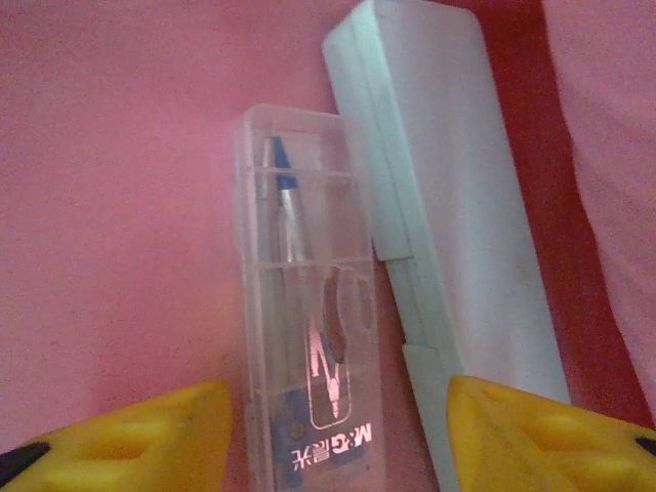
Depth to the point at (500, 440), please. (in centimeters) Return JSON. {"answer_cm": 6.4}
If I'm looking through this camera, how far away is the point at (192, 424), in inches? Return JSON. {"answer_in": 2.8}
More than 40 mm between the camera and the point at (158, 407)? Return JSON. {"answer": true}
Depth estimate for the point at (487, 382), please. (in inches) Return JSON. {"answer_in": 3.3}
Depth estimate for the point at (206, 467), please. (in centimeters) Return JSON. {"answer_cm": 7.8}
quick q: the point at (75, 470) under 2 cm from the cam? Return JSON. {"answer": false}
